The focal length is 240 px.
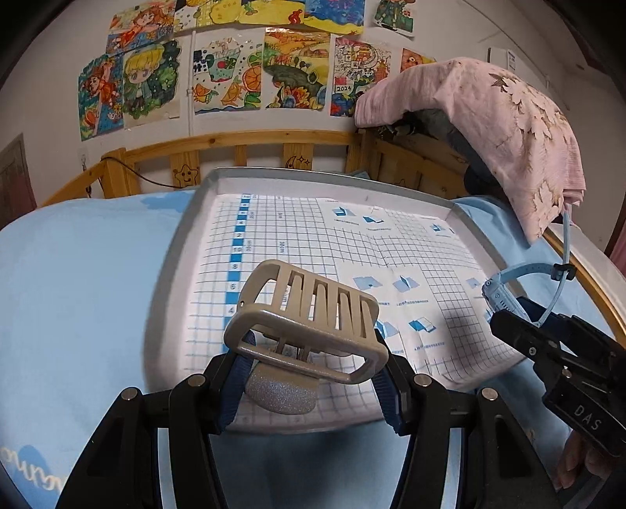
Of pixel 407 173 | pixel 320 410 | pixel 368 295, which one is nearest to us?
pixel 368 295

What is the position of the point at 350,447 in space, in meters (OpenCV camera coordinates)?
(0.026, 0.110, 0.122)

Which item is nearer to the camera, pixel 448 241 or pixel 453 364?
pixel 453 364

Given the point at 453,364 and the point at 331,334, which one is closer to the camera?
the point at 331,334

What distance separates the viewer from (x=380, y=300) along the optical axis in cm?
19.9

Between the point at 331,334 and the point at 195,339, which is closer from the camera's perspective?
the point at 331,334

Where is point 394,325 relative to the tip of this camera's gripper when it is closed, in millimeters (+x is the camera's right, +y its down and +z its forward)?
(70, 9, 55)

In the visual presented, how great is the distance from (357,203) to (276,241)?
0.132 meters

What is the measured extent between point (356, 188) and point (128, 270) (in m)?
0.267

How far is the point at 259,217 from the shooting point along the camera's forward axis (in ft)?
0.787

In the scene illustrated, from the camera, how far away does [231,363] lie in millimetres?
84

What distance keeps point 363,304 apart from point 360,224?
188 mm

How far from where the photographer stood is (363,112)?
726 millimetres

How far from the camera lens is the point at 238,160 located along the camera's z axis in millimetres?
839

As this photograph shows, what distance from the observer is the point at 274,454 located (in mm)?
115

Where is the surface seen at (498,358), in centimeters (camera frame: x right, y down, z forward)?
(18.4, 8.3, 17.1)

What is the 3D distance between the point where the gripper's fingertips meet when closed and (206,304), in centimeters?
8.4

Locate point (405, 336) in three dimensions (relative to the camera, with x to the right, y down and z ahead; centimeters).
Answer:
(7.8, 5.2, 18.0)

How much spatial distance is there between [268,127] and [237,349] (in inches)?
37.79

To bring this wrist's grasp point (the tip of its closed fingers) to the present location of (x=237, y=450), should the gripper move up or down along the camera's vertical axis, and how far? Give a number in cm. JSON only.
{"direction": "down", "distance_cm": 7.2}

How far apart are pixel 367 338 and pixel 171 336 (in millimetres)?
124

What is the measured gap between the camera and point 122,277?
0.153 meters

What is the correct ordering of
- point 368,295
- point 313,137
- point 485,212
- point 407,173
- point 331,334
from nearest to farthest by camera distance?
point 331,334
point 368,295
point 485,212
point 407,173
point 313,137

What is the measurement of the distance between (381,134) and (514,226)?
0.626m

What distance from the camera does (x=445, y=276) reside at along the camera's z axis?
0.237m

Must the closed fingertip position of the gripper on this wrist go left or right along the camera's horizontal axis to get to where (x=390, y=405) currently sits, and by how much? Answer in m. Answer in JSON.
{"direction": "right", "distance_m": 0.029}

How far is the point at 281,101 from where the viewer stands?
2.490 ft
